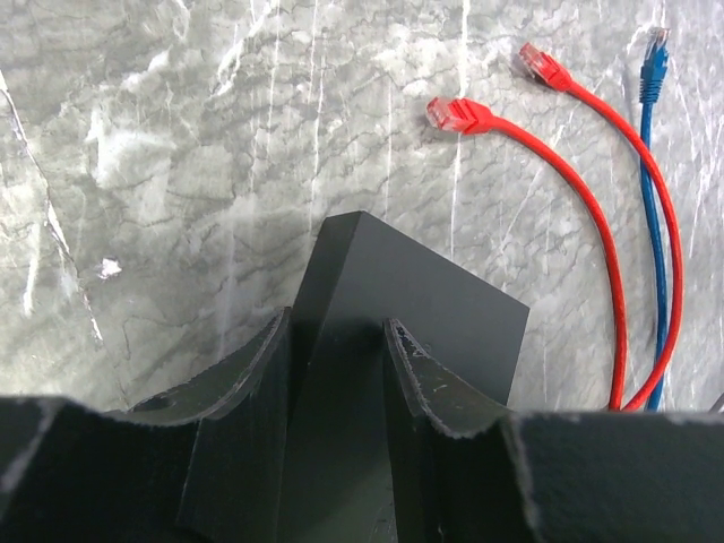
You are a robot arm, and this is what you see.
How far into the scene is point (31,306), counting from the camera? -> About 118 millimetres
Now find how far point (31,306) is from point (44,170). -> About 37 millimetres
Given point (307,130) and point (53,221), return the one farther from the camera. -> Point (307,130)
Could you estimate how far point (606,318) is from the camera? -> About 285 millimetres
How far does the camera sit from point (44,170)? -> About 120 millimetres
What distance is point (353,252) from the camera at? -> About 145 millimetres
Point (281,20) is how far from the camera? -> About 159 millimetres
